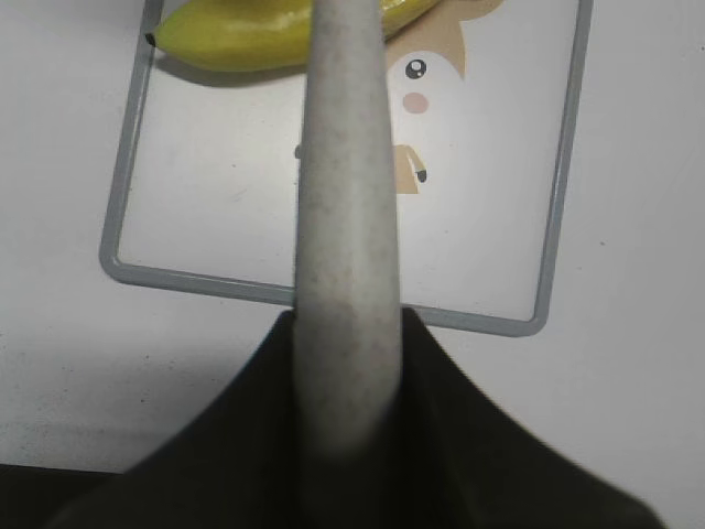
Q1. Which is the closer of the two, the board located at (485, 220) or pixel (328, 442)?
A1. pixel (328, 442)

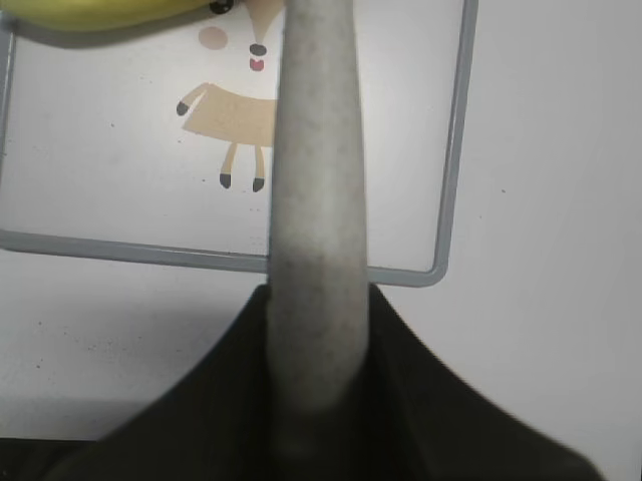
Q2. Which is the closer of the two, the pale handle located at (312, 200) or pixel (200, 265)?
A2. the pale handle located at (312, 200)

